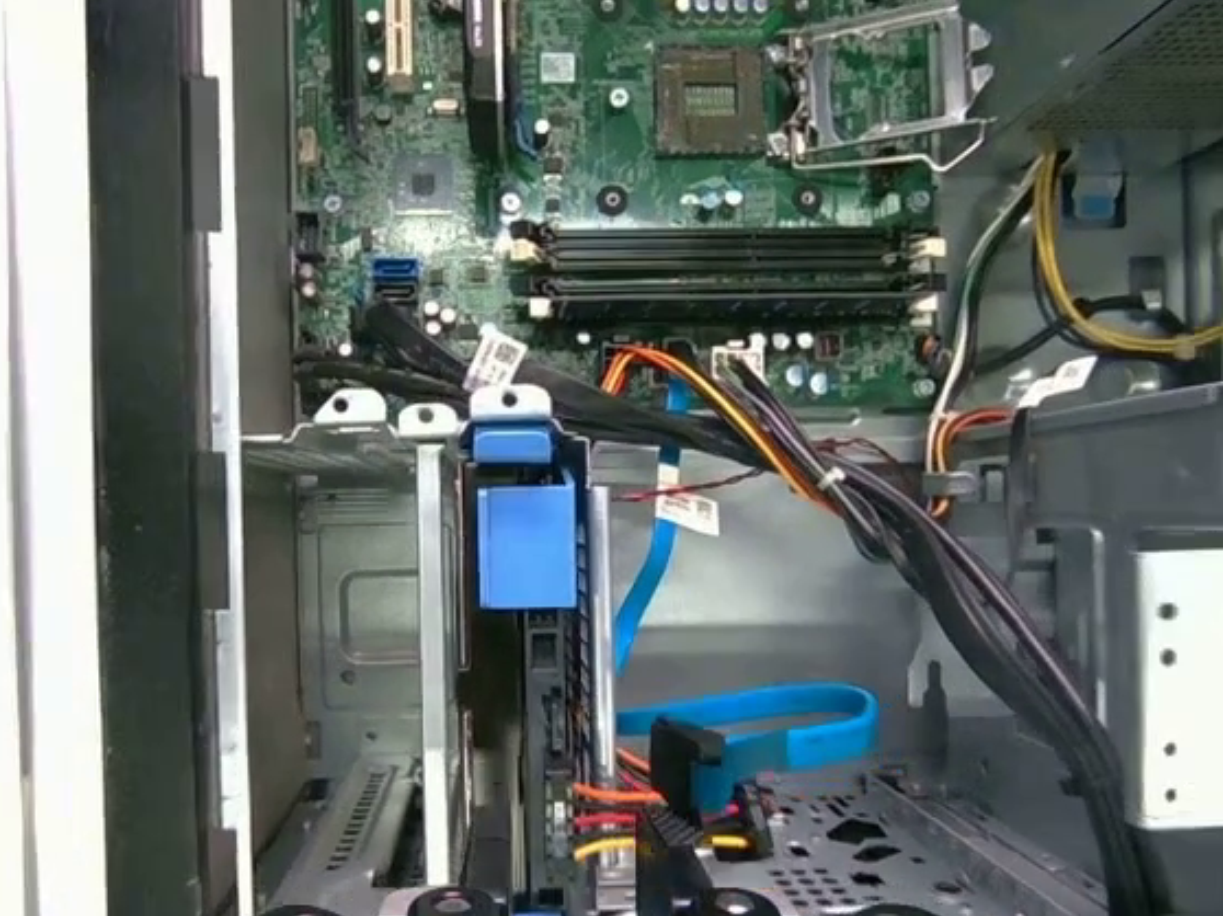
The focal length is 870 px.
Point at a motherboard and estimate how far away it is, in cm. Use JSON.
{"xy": [551, 161], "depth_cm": 32.8}
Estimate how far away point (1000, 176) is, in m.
0.34
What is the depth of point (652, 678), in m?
0.35
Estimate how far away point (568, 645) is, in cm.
19.5
